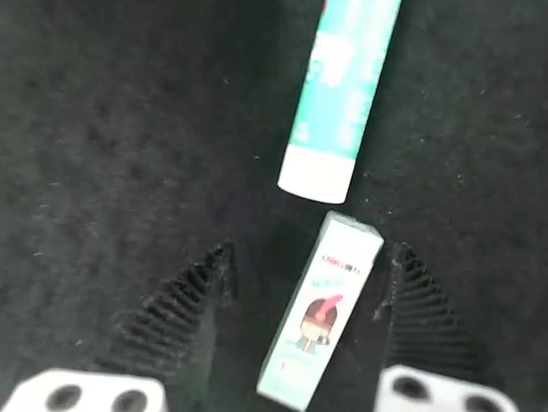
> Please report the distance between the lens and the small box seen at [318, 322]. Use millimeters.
127 millimeters.
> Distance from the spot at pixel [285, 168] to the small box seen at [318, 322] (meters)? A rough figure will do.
0.05 meters.
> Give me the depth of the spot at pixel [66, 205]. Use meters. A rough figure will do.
0.15 meters.
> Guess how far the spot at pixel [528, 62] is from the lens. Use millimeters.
119 millimeters.
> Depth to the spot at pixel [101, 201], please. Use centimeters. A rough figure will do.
14 centimeters.
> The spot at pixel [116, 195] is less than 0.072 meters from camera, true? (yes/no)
No.
